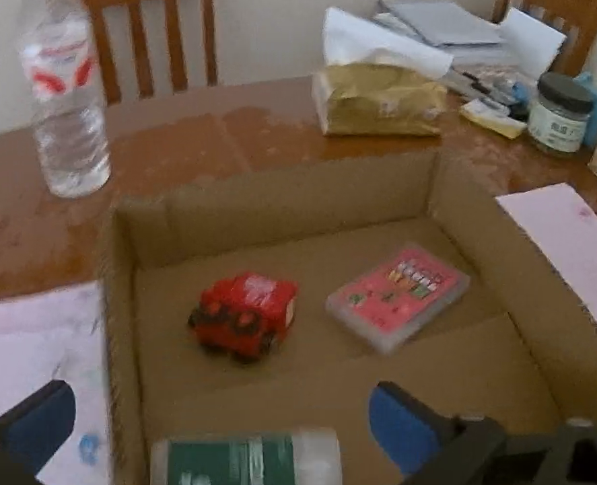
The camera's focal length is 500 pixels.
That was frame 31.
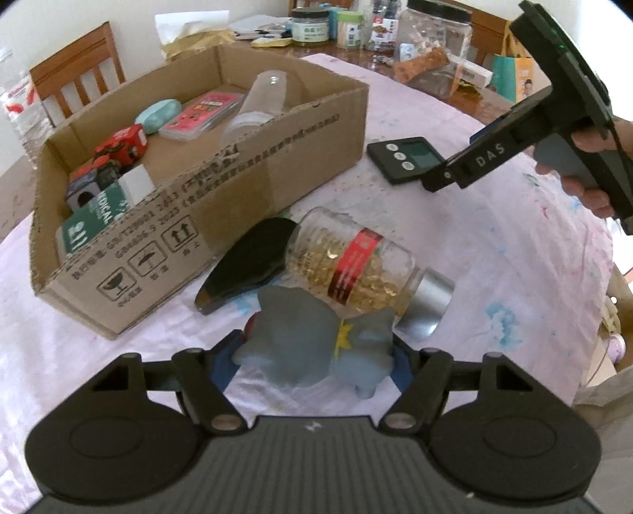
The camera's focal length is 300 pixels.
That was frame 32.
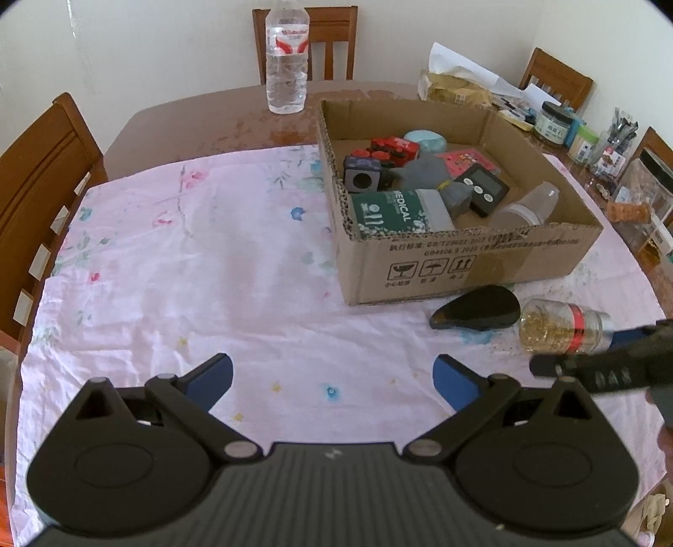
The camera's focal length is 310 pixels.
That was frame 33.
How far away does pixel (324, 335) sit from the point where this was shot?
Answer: Its depth is about 8.9in.
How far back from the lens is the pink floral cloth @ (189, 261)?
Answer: About 10.1in.
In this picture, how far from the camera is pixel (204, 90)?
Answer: Approximately 39.0in.
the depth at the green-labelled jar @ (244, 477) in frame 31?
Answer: Roughly 7.5in from the viewpoint.
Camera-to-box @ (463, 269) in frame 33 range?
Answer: Roughly 8.6in from the viewpoint.
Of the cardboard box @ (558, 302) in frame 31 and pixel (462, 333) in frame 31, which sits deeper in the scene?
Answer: pixel (462, 333) in frame 31
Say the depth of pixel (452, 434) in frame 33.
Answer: Its depth is about 2.5in.
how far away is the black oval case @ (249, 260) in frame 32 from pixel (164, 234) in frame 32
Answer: Looks like 2.2in.
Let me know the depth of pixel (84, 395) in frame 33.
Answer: Approximately 2.6in.
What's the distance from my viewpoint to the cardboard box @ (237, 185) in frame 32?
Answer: About 6.3in from the camera.
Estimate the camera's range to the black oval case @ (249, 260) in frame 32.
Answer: Roughly 7.2in from the viewpoint.
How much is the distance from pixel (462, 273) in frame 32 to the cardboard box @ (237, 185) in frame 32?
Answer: About 6.3in.
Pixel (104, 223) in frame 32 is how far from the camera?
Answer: Maybe 5.7in.
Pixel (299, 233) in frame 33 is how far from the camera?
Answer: Depth: 11.1in.
